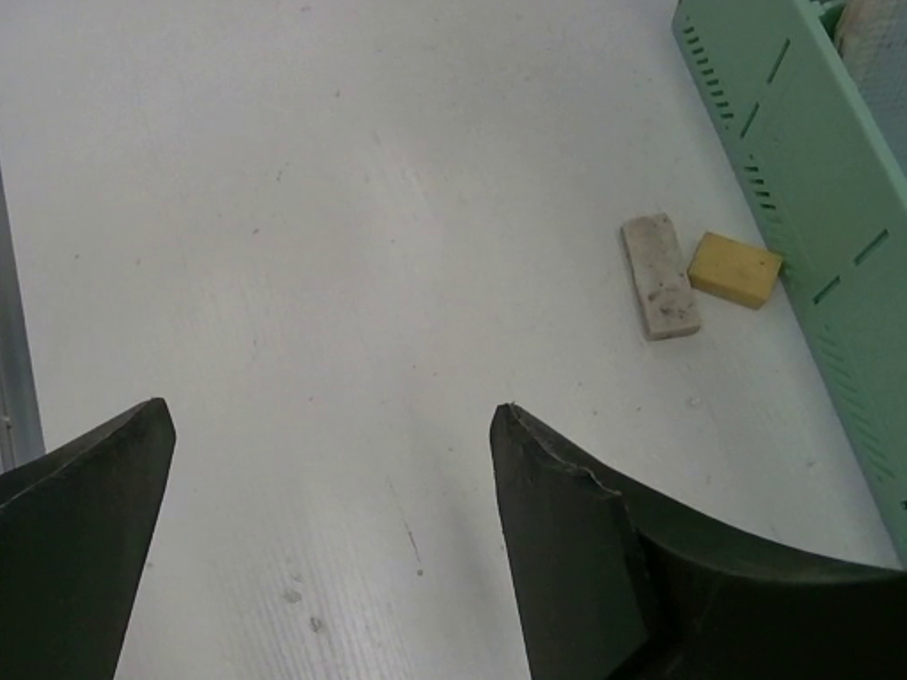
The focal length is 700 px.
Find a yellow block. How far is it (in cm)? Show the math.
Location: (732, 268)
Edge pixels: (724, 299), (742, 243)
Apparent span = √((742 − 724)² + (299 − 243)²) = 59 px
Physical span ≈ 2.4 cm
Distance from the camera = focal length × physical span / apparent span = 700 × 2.4 / 59 = 28.5 cm
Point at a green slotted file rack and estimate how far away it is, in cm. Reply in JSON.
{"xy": [785, 141], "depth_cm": 26.6}
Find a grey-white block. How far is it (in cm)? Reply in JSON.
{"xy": [661, 276], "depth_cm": 29.4}
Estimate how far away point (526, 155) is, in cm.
33.9
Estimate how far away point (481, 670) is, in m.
0.268
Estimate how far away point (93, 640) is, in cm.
11.0
